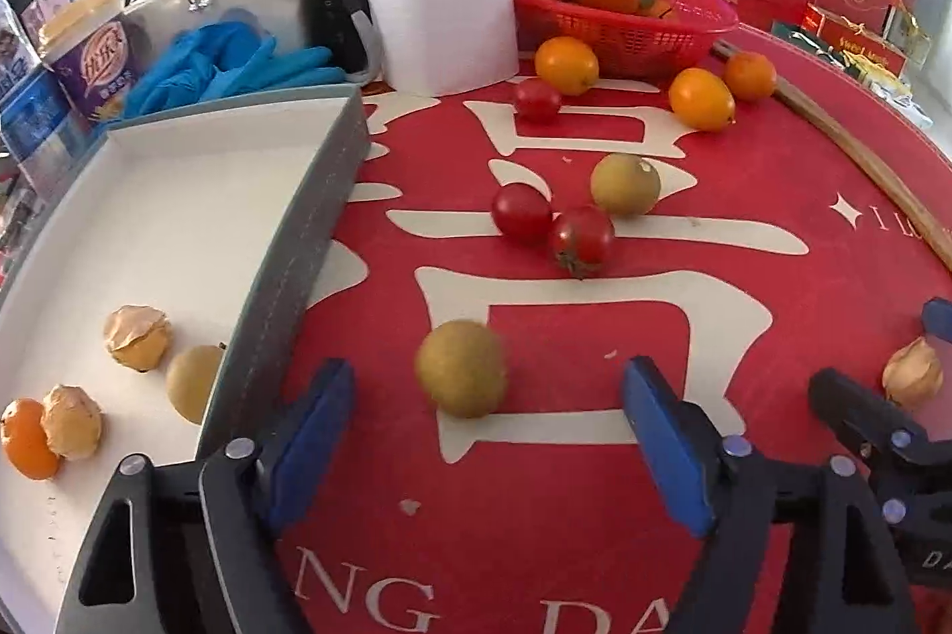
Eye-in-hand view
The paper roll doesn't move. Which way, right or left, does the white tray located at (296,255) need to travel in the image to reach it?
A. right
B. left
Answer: A.
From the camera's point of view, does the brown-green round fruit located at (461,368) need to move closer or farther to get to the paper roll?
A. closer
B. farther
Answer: B.
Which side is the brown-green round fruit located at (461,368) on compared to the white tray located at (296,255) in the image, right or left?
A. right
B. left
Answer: A.
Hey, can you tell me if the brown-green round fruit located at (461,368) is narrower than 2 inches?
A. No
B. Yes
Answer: B.
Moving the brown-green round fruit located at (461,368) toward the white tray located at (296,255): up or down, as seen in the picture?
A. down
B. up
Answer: B.
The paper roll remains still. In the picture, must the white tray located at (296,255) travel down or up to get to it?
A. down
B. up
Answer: B.
